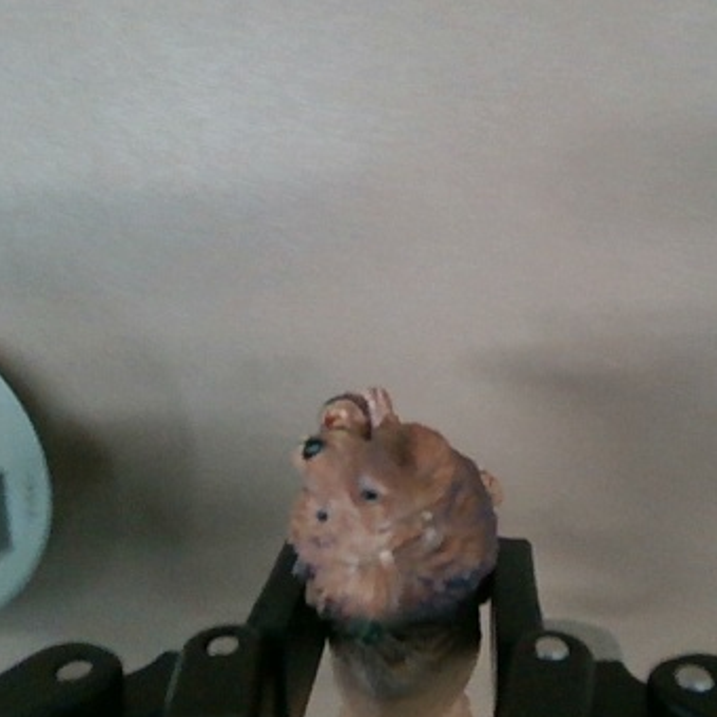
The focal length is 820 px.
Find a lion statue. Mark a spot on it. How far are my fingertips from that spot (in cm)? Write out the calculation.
Where the fingertips would meet: at (406, 617), depth: about 16.4 cm
Lion statue: at (393, 521), depth: about 12.0 cm
Forward = object depth - fingertip depth = 12.0 - 16.4 = -4.4 cm
Right of the fingertips: about 0.1 cm
Down from the fingertips: about -3.1 cm
Straight-line distance = sqrt(forward^2 + right^2 + down^2) = sqrt((-4.4)^2 + 0.1^2 + (-3.1)^2) = 5.4 cm
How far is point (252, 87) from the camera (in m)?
0.235
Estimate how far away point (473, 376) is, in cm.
24.3
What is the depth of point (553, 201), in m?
0.229
